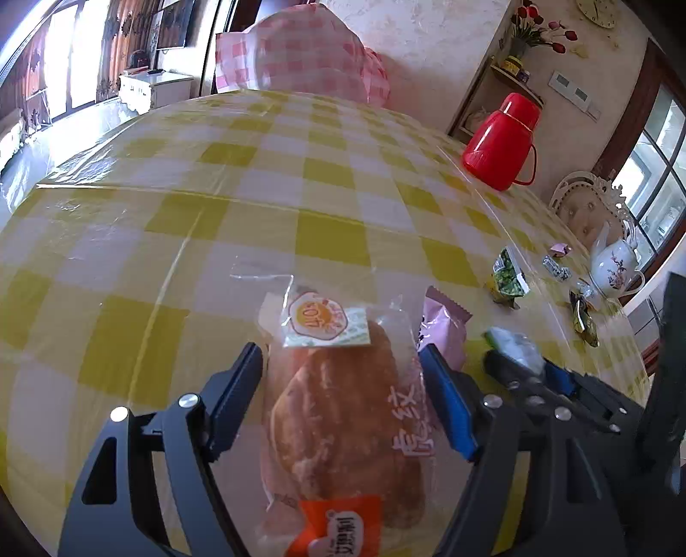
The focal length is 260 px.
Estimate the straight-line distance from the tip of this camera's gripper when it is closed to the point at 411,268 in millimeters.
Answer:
104

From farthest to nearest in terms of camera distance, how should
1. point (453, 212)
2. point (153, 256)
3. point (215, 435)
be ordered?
1. point (453, 212)
2. point (153, 256)
3. point (215, 435)

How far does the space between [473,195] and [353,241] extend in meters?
0.31

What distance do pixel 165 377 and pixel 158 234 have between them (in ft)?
0.33

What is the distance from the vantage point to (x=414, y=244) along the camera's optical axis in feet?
0.75

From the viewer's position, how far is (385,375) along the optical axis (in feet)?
0.33

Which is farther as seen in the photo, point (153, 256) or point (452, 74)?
point (452, 74)

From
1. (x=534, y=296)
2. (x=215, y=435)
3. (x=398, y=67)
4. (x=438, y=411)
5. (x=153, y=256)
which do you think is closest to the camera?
(x=215, y=435)

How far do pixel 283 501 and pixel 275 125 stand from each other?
0.41 metres

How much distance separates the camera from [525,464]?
0.12 meters

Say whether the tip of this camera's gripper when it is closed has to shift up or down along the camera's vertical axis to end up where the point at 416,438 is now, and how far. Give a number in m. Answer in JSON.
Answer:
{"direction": "down", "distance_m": 0.024}

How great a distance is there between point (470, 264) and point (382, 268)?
111 mm

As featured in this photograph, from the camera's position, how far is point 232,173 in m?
0.22

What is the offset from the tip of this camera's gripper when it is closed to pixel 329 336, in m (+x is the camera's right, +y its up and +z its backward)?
(-0.005, 0.013, 0.027)

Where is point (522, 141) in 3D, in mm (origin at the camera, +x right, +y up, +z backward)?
(393, 305, -415)

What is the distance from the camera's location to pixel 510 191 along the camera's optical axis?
552 millimetres

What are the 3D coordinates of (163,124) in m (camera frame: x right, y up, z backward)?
(-0.248, 0.219, -0.256)

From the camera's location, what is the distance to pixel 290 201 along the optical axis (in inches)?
8.38

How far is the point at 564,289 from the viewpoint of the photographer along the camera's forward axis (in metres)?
0.32

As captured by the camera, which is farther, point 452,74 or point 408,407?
point 452,74

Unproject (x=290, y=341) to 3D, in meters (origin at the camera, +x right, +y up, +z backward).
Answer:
(-0.021, -0.024, -0.101)

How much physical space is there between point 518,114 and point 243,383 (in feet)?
2.11

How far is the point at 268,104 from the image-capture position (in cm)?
40.0

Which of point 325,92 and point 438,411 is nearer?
point 438,411

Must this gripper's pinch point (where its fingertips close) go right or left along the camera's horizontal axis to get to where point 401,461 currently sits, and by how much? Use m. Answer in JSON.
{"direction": "right", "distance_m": 0.021}

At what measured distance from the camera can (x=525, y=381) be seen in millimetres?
117

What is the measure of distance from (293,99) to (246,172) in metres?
0.38
